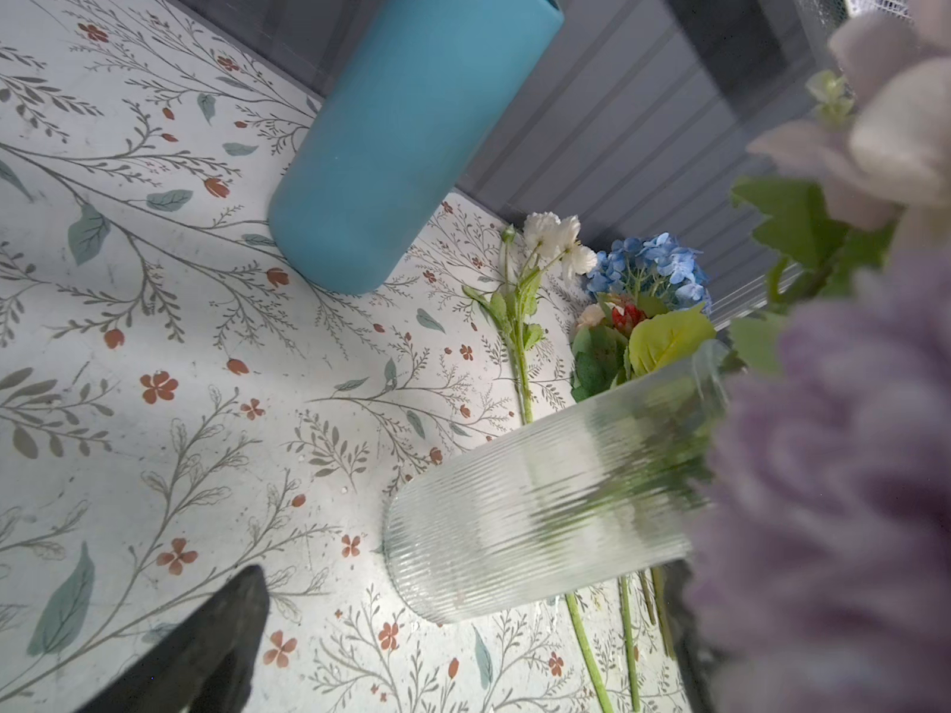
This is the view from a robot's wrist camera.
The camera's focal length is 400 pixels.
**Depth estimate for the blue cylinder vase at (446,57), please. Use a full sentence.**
The camera depth at the blue cylinder vase at (446,57) is 0.193 meters.

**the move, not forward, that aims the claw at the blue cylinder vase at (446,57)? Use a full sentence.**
To face the blue cylinder vase at (446,57) head-on, the hand should translate 0.006 meters to the left and 0.122 meters up.

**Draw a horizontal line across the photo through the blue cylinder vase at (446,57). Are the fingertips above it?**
No.

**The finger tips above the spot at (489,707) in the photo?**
Yes.

